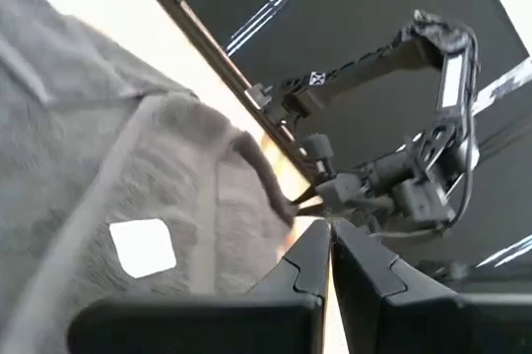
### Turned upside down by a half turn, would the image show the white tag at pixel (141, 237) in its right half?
Yes.

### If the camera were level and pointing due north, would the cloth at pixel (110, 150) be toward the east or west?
West.

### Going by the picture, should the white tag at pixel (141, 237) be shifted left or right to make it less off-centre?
Right.

